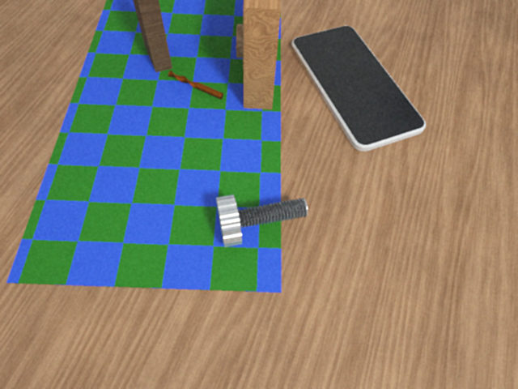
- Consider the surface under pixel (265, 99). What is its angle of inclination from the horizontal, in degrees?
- Around 90 deg
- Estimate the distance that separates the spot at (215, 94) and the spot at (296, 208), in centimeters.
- Around 15.3 centimetres
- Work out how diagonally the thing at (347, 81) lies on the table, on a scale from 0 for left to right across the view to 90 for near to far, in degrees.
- Around 68 deg
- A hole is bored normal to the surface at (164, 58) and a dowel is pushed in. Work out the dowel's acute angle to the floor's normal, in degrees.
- Around 90 deg
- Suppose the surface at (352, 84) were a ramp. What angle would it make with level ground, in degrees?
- Around 0 deg
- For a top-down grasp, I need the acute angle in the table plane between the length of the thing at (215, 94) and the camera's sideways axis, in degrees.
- Around 29 deg
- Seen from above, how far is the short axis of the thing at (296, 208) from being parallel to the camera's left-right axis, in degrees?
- Around 75 deg
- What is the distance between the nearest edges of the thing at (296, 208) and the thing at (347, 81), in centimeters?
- Around 8.6 centimetres
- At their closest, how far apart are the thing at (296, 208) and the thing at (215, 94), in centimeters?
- Around 12.2 centimetres
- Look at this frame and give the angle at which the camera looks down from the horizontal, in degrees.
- Around 60 deg
